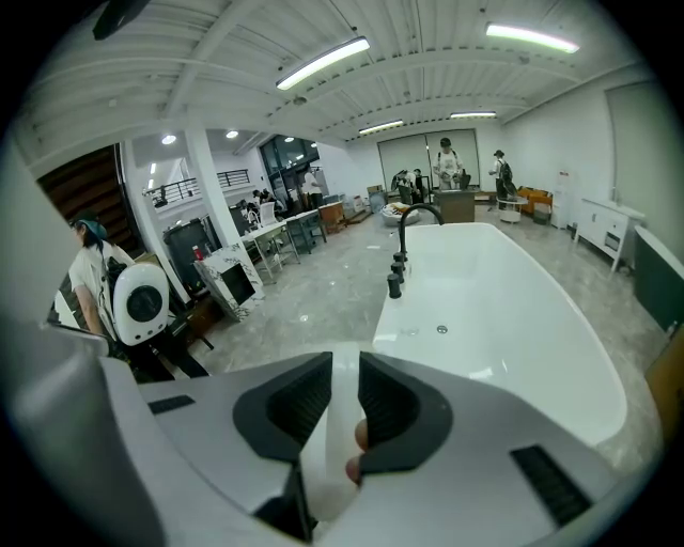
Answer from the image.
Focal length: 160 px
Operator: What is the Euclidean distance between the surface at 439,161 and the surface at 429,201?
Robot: 2.8m
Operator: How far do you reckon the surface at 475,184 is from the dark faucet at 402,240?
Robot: 5.8m
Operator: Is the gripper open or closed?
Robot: Slightly open
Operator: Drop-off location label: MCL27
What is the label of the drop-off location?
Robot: The drop-off location is labelled MCL27.
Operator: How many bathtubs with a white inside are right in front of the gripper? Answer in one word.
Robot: One
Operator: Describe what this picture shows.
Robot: A gripper is held beside a white bathtub in a large white room with a grey floor, with furniture and several people around the room.
